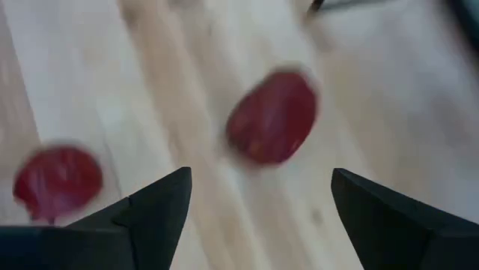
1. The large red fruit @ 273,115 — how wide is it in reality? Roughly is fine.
7 centimeters
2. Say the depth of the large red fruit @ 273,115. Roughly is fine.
17 centimeters
